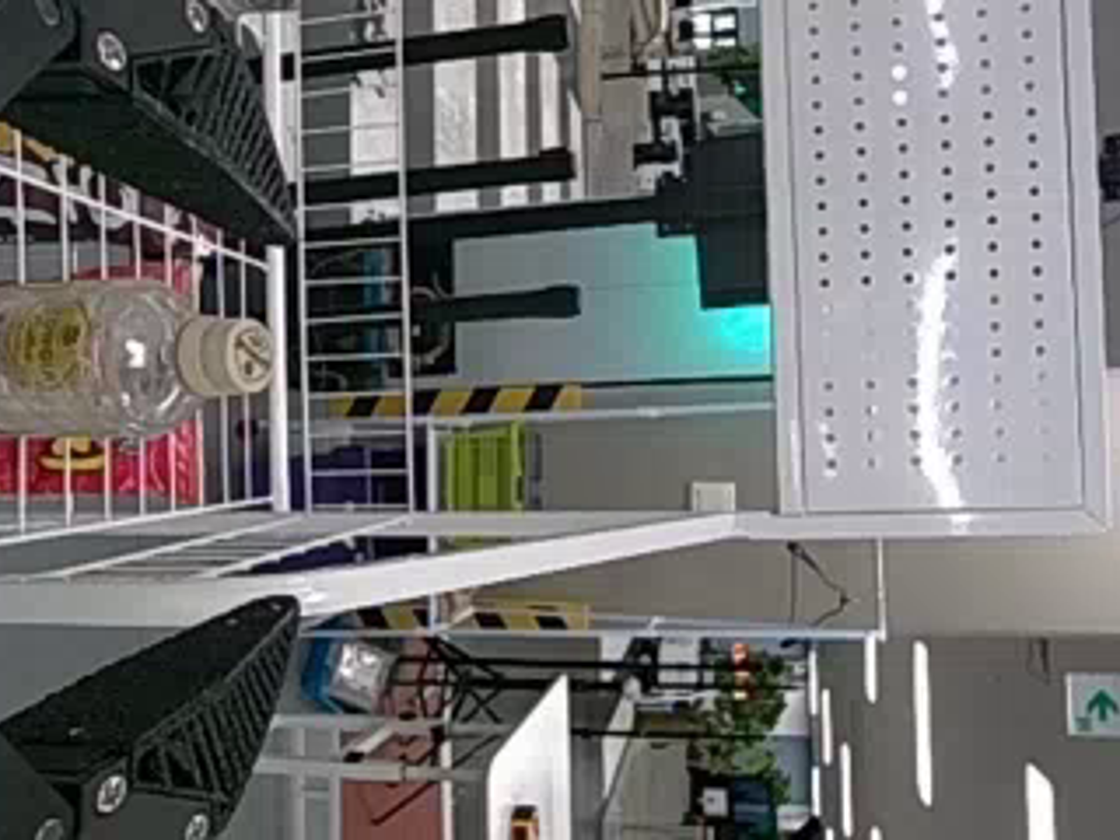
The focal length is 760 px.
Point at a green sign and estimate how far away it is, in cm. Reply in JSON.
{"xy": [1100, 705], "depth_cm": 263.4}
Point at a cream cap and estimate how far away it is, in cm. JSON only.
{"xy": [225, 355], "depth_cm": 28.1}
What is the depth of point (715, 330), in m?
2.127
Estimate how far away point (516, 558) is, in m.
0.341
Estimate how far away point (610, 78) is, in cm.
685.0
